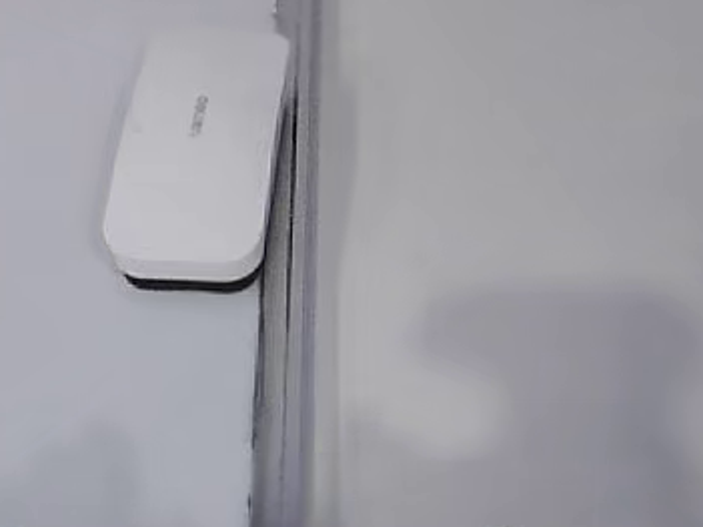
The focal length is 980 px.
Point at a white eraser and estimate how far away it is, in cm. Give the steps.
Position in the image: (185, 219)
Edges: (119, 147), (272, 167)
Size in the image = √((272 − 119)² + (167 − 147)²) = 154 px
True size ≈ 6.2 cm
Distance from the camera = focal length × true size / size in the image = 980 × 6.2 / 154 = 39.5 cm
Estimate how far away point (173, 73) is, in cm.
41.3
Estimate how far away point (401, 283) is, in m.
0.398
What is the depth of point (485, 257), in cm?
40.4
